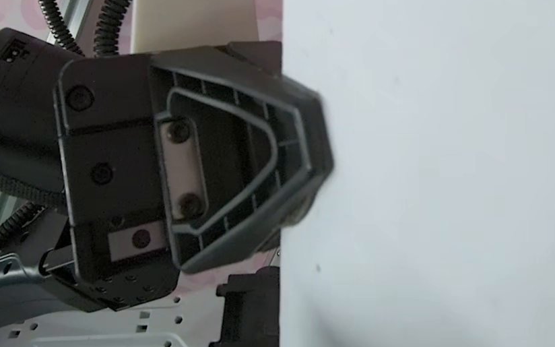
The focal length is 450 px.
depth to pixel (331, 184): 9.7 cm.
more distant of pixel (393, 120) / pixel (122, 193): Pixel (122, 193).
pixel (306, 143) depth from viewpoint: 8.9 cm.
